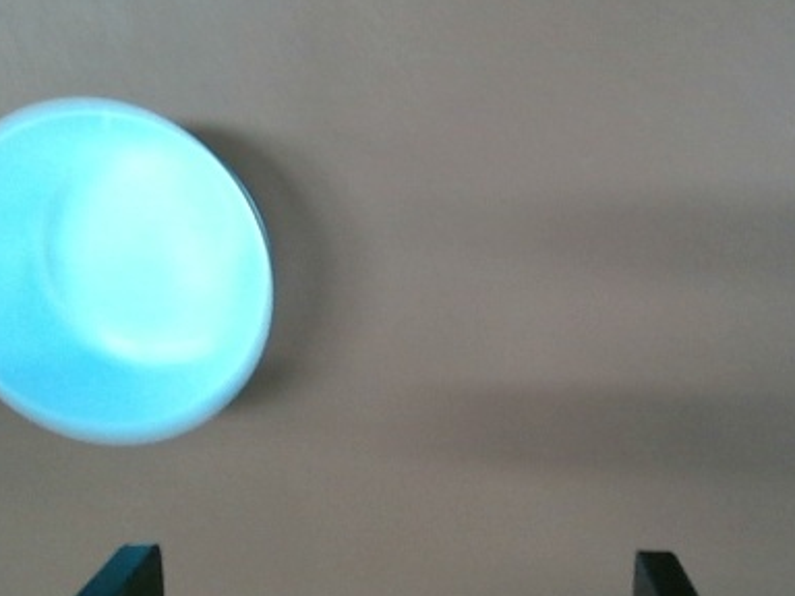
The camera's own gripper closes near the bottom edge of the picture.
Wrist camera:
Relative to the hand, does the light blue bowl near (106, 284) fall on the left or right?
Left.

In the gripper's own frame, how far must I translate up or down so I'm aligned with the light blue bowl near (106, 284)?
Up: 3.8 cm.

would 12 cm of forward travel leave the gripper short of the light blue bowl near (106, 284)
Yep.

